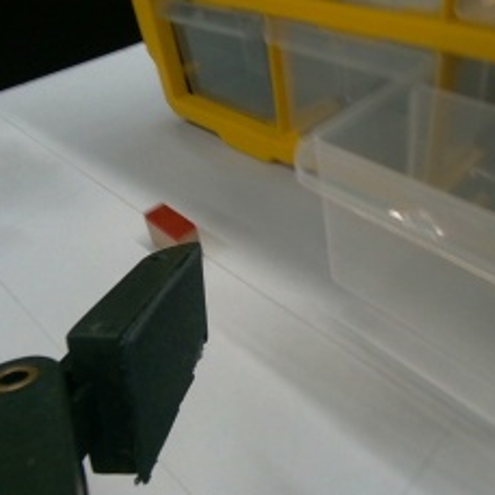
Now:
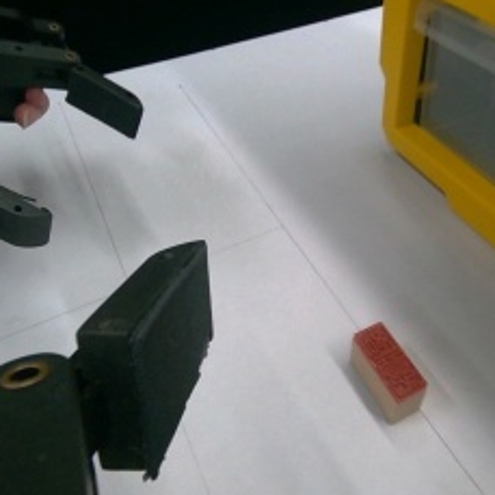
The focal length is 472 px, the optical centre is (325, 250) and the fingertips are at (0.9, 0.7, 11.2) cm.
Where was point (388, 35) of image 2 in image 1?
[145, 28]
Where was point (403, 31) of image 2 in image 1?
[152, 21]
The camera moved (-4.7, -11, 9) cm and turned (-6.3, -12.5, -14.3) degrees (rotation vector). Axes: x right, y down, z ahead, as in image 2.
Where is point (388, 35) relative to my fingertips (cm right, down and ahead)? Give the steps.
Same point in image 1: (145, 28)
Lens distortion: small
Without the rotation = (145, 28) rotated by (6.3, 12.5, 14.3) degrees = (314, -53)
Parallax in y = -53 − 35 = -88 px
Pixels from centre = -53 − 250 = -303 px
Depth = (focal length × move down − pixels from centre × move ahead) ÷ parallax = (472 × (-11) − (-303) × 9) ÷ (-88) = (-5192 − (-2727)) ÷ (-88) = -2465 ÷ (-88) = 28.0 cm
Right of the camera = (x − centre x) × depth ÷ focal length = (388 − 325) × 28.0 ÷ 472 = 3.7 cm
Down from the camera = (y − centre y) × depth ÷ focal length = (35 − 250) × 28.0 ÷ 472 = -12.8 cm
From the fingertips = (right, down, depth) − fingertips = (3.7, -12.8, 28.0) − (0.9, 0.7, 11.2) = (2.8, -13.5, 16.8) cm
Would the fingertips close on that exact spot? no
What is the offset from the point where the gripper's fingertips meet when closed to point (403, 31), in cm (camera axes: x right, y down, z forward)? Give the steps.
Same point in image 1: (152, 21)
Lens distortion: small
Without the rotation = (152, 21) rotated by (6.3, 12.5, 14.3) degrees = (322, -60)
Parallax in y = -60 − 31 = -91 px
Pixels from centre = -60 − 250 = -310 px
Depth = (focal length × move down − pixels from centre × move ahead) ÷ parallax = (472 × (-11) − (-310) × 9) ÷ (-91) = (-5192 − (-2790)) ÷ (-91) = -2402 ÷ (-91) = 26.4 cm
Right of the camera = (x − centre x) × depth ÷ focal length = (403 − 325) × 26.4 ÷ 472 = 4.4 cm
Down from the camera = (y − centre y) × depth ÷ focal length = (31 − 250) × 26.4 ÷ 472 = -12.2 cm
From the fingertips = (right, down, depth) − fingertips = (4.4, -12.2, 26.4) − (0.9, 0.7, 11.2) = (3.5, -12.9, 15.2) cm
Would the fingertips close on that exact spot? no
